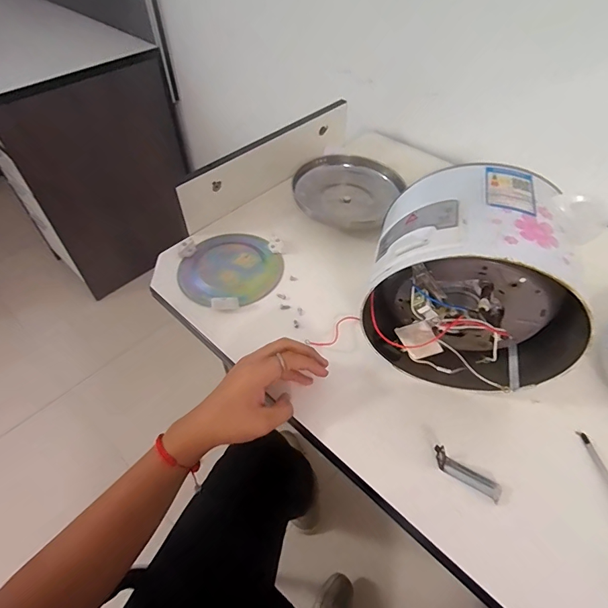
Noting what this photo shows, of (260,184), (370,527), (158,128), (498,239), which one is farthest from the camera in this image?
(158,128)

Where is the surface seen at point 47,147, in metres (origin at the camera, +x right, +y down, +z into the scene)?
(-0.752, -0.460, 1.183)

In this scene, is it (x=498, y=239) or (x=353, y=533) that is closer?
(x=498, y=239)

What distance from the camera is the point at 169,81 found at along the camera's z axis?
127.2 centimetres

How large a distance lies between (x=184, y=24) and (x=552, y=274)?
4.322 ft

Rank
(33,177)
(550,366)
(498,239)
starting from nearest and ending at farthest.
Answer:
(498,239) → (550,366) → (33,177)

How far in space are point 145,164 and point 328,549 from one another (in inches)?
52.29

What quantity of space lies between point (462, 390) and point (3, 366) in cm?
162.0

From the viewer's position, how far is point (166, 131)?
137.9 centimetres

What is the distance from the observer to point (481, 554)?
369 mm

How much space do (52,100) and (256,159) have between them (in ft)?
2.633

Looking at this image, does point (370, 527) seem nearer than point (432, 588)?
No

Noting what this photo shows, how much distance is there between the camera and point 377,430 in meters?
0.446

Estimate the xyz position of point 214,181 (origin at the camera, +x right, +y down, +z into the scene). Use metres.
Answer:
(-0.142, -0.194, 0.637)

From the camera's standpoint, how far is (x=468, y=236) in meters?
0.340

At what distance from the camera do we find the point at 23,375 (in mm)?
1488

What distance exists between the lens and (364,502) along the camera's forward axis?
3.385 ft

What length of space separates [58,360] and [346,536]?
1.197 meters

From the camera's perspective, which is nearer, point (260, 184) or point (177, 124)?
point (260, 184)

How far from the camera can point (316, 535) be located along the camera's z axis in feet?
3.320

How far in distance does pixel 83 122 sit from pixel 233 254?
0.925 metres

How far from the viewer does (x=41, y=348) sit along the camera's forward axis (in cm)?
150.0

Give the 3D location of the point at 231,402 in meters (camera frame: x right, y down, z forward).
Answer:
(-0.075, 0.101, 0.413)
